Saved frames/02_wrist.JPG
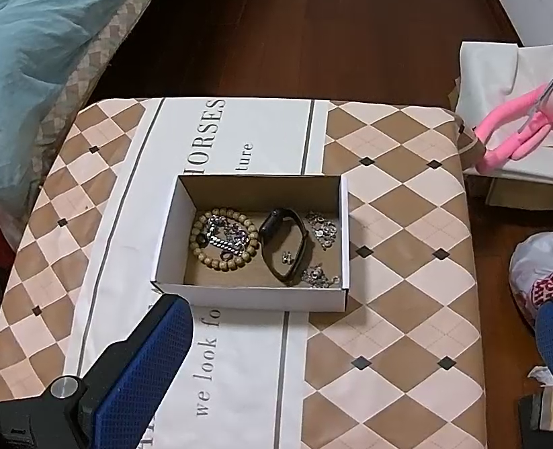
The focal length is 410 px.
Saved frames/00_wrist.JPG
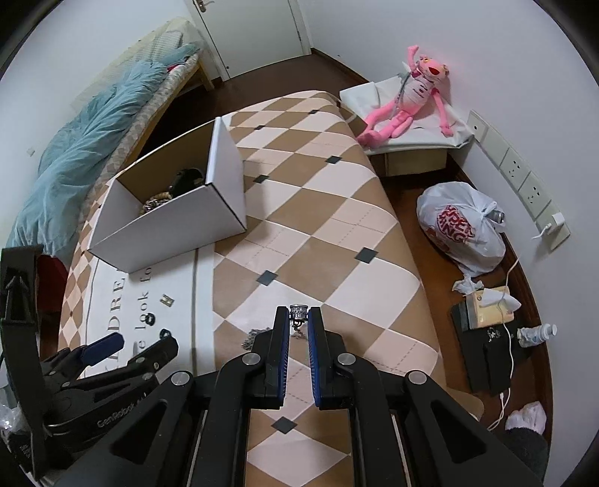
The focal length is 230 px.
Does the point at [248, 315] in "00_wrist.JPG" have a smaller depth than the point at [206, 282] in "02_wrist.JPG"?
yes
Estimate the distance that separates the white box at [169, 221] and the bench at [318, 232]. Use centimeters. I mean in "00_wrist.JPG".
13.3 centimetres
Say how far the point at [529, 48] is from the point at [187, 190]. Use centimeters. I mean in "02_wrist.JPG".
94.0 centimetres
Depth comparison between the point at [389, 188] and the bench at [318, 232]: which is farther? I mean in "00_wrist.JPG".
the point at [389, 188]
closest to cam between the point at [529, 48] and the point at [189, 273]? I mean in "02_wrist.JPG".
the point at [189, 273]
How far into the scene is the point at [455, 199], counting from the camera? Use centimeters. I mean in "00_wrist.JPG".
50.8 centimetres
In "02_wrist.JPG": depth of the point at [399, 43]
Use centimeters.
125.7 centimetres
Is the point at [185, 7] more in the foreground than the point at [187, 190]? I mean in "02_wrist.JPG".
no
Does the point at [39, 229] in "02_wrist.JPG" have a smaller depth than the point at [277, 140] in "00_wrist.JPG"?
no
